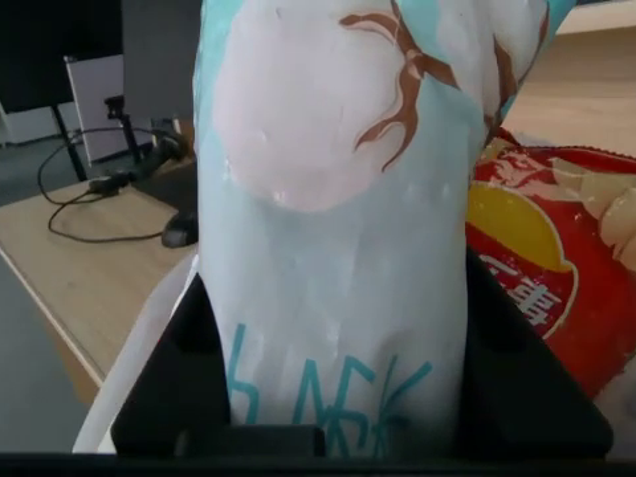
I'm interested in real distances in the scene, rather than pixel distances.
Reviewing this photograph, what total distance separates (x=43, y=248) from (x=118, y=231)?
97 millimetres

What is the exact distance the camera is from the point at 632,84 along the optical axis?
0.398 m

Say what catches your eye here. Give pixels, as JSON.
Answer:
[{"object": "packet", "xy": [338, 211]}, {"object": "red chip bag", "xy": [578, 252]}]

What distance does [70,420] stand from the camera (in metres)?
1.487

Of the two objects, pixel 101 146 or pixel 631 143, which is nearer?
pixel 631 143

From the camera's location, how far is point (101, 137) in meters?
1.078

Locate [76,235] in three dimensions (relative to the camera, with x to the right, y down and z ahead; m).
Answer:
(-0.303, -0.004, 0.530)

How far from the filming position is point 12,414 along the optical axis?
1551 millimetres

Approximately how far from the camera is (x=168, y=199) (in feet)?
1.925

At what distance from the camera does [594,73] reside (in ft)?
1.358

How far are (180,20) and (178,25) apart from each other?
11 mm

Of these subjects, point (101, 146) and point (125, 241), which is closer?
point (125, 241)

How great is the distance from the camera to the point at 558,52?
1.390ft

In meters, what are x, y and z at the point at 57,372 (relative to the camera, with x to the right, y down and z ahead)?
(-1.070, 0.553, 1.731)

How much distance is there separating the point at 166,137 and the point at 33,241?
1.091ft

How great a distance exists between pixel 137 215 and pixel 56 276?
14.3cm

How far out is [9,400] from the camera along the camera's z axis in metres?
1.614
